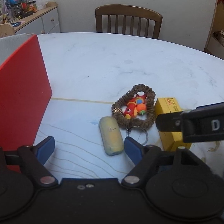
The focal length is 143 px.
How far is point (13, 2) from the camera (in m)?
0.66
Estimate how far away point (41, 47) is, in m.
0.36
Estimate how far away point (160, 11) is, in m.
0.76
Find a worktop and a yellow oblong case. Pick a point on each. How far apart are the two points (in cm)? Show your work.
Worktop: pixel (112, 60), depth: about 29.0 cm
Yellow oblong case: pixel (110, 135), depth: about 15.6 cm
Gap in the image plane: about 12.9 cm
Depth gap = 29.0 - 15.6 = 13.4 cm
Distance = sqrt(gap in the image plane^2 + depth gap^2) = sqrt(12.9^2 + 13.4^2) = 18.6 cm
